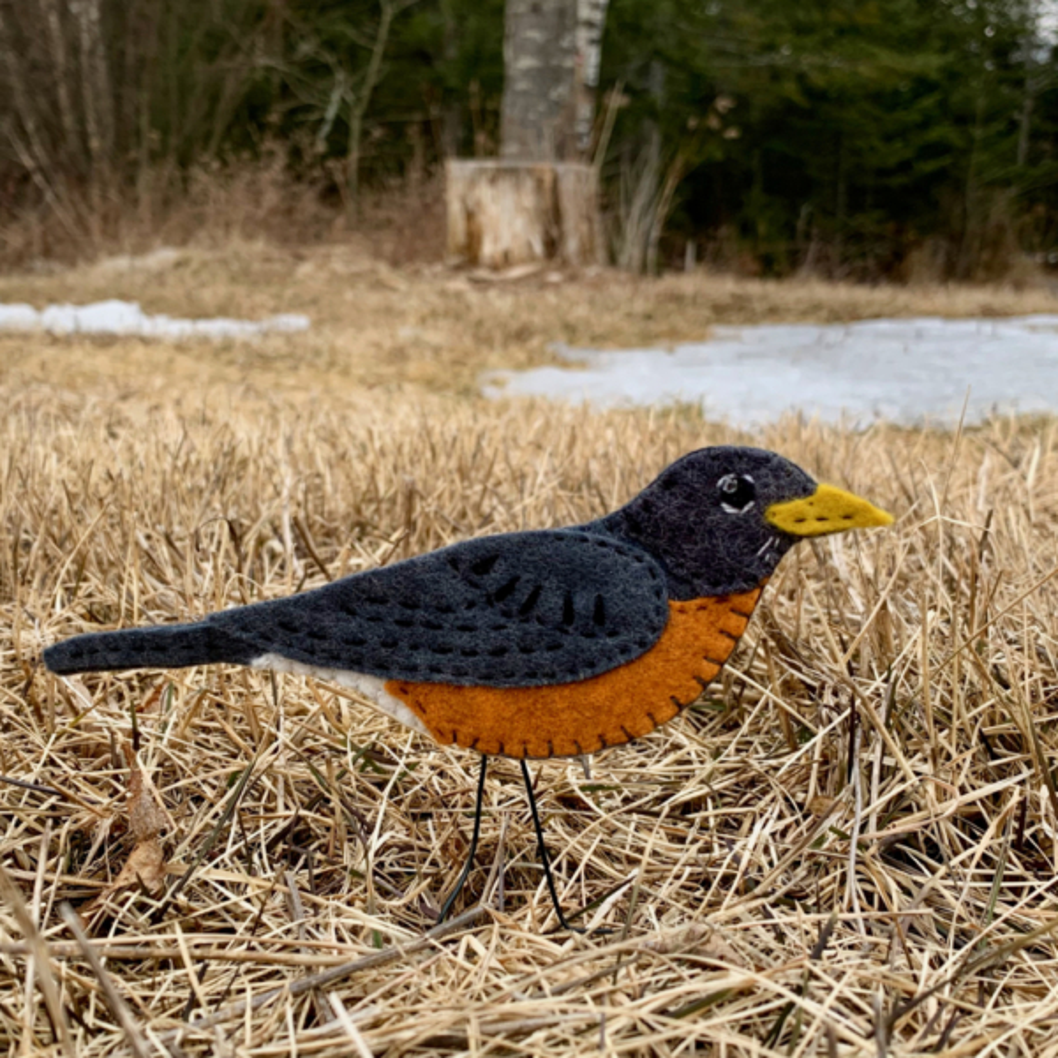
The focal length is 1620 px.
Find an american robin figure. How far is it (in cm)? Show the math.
Position in the image: (531, 616)
Edges: (59, 672), (891, 517)
Size in pixels = √((891 - 59)² + (672 - 517)²) = 846 px
Actual size ≈ 16.0 cm
Distance = focal length · actual size / size in pixels = 1620 · 16.0 / 846 = 30.6 cm
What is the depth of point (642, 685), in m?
0.309
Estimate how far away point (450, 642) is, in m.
0.302
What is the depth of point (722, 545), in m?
0.313
